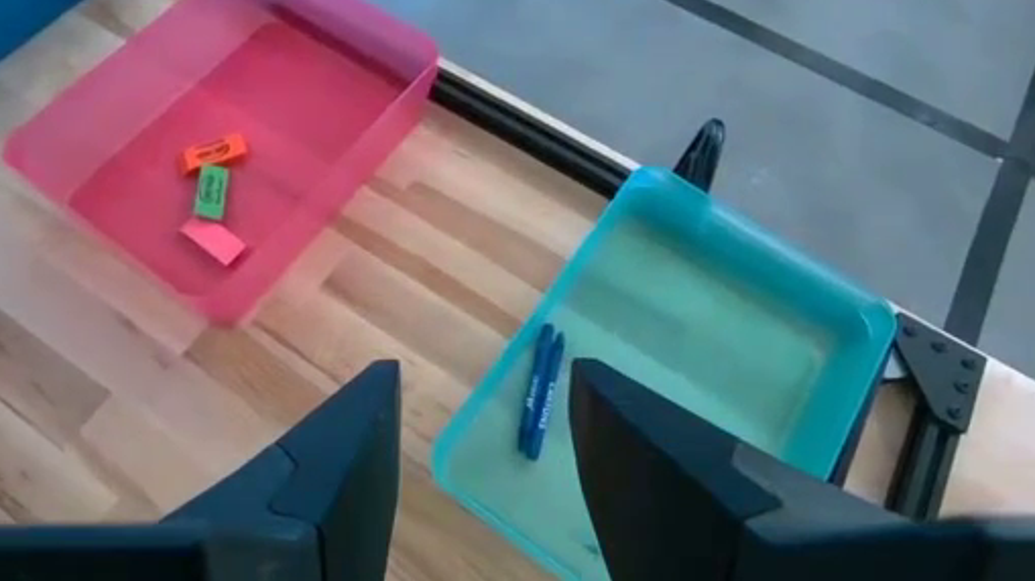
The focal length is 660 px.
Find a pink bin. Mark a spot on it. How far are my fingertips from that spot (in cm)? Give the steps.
Where the fingertips would meet: at (496, 386), depth ≈ 10.9 cm
Pink bin: at (271, 59), depth ≈ 55.3 cm
Forward = object depth - fingertip depth = 55.3 - 10.9 = 44.4 cm
Right of the fingertips ≈ -14.6 cm
Down from the fingertips ≈ -19.9 cm
Distance = √(forward² + right² + down²) = √(44.4² + (-14.6)² + (-19.9)²) = 50.8 cm
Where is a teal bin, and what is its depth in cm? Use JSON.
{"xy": [688, 301], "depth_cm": 47.5}
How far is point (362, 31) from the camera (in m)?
0.526
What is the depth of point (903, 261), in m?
1.568
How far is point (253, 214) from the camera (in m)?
0.491
